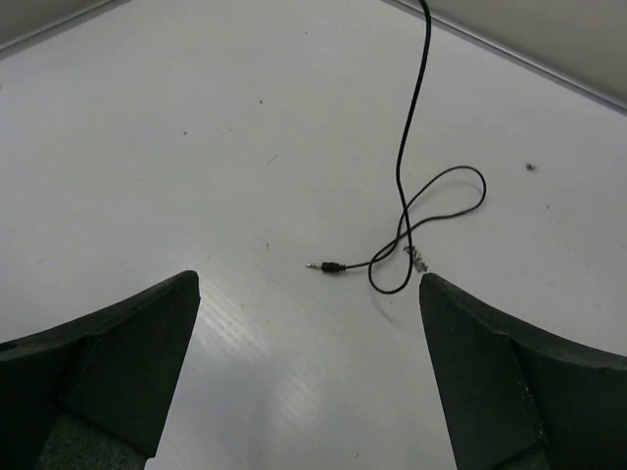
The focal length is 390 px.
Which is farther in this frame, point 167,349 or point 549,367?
point 167,349

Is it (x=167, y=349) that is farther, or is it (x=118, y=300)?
(x=118, y=300)

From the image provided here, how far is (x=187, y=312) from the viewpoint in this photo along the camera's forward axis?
0.137 m

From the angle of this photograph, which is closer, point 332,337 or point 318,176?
point 332,337

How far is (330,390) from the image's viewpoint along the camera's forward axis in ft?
0.919

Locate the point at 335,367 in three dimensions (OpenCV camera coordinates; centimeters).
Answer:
(1.0, 10.2, 28.8)

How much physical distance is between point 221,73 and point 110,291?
0.288 meters

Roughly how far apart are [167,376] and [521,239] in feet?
1.068

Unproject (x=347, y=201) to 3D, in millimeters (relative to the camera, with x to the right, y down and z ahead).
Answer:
(24, -30, 368)

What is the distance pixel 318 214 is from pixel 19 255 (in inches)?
10.60

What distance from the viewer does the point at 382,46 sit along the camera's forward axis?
49.7 centimetres

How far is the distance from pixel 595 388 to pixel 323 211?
0.314 metres

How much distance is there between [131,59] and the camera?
0.480 metres

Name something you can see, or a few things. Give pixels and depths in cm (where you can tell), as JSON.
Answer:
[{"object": "thin black cable", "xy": [403, 145]}, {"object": "plug", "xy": [331, 265], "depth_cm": 32.9}]

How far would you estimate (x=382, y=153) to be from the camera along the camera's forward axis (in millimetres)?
400

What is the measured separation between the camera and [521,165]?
1.290 feet

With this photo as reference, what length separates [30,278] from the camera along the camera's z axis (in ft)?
1.067

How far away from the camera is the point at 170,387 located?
0.123 m
